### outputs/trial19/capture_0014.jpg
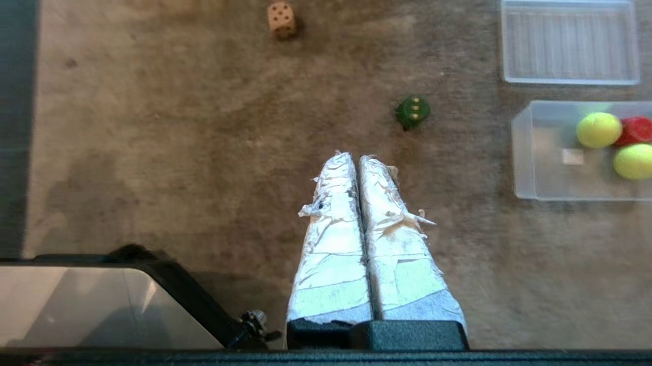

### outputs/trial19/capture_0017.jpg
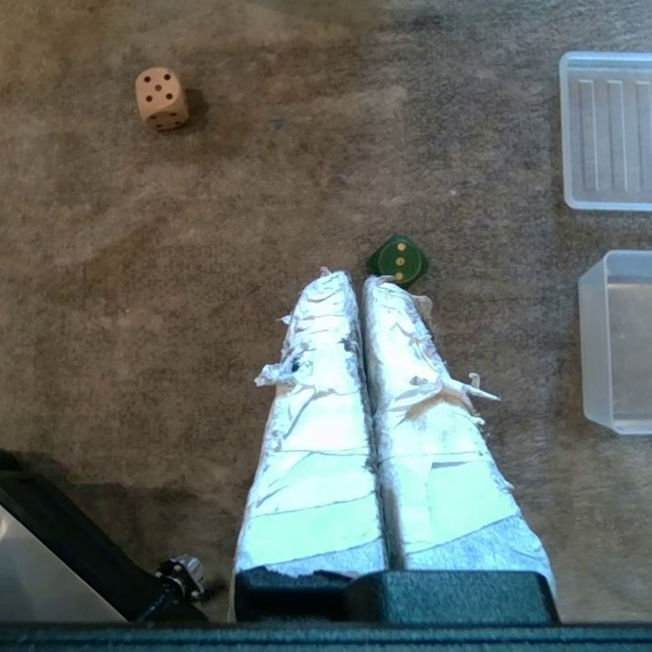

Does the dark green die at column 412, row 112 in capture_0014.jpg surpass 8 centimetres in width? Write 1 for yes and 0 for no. 0
